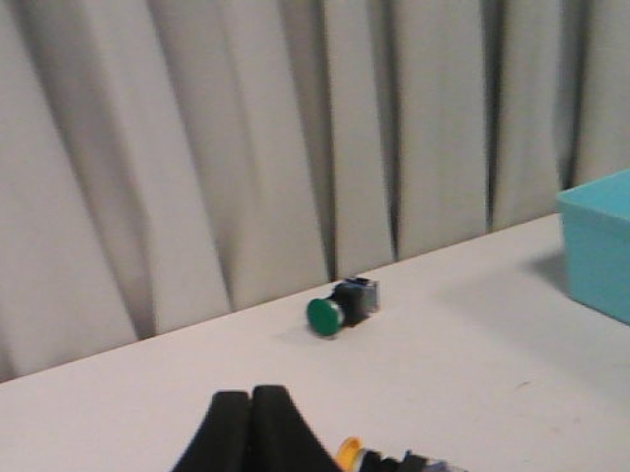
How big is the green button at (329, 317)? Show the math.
True size ≈ 3.4 cm
Endpoints: (308, 317), (343, 317)
Size in the image = 343 - 308 = 35 px
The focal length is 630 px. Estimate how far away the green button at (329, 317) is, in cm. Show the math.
Depth = focal length * true size / size in the image = 630 * 3.4 / 35 = 61.2 cm
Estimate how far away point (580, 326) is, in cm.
55.5
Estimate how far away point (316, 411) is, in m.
0.508
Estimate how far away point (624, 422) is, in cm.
44.4
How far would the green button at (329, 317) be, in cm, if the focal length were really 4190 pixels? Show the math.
Depth = focal length * true size / size in the image = 4190 * 3.4 / 35 = 407.0 cm
